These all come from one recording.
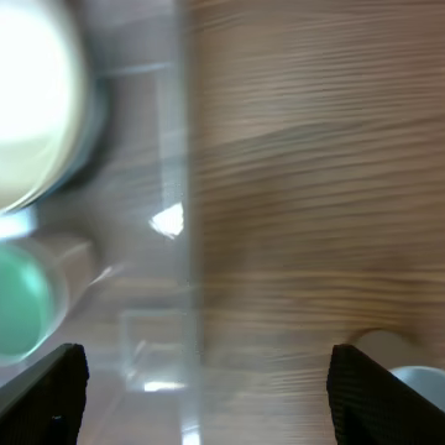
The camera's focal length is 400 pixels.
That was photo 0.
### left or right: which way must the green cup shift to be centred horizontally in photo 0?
right

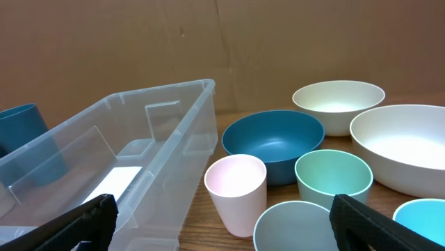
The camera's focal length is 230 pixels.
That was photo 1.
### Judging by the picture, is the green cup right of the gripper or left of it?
right

